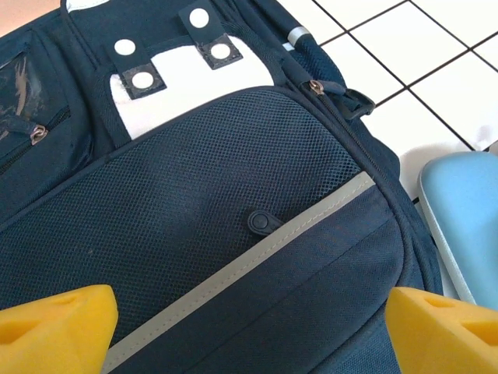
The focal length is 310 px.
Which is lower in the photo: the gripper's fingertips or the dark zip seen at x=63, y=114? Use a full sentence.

In the photo, the gripper's fingertips appear lower than the dark zip seen at x=63, y=114.

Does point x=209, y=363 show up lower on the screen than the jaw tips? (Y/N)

Y.

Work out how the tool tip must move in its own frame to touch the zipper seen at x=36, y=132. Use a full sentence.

Relative to the jaws and in their own frame, the zipper seen at x=36, y=132 is 6.1 in to the left, 0.4 in up and 5.7 in forward.

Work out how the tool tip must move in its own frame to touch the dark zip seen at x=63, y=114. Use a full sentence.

Relative to the jaws and in their own frame, the dark zip seen at x=63, y=114 is 5.4 in to the left, 0.8 in up and 6.1 in forward.

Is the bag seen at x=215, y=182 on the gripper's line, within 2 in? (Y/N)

Y

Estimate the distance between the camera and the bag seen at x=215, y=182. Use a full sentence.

In this image, the depth of the bag seen at x=215, y=182 is roughly 7.1 in.

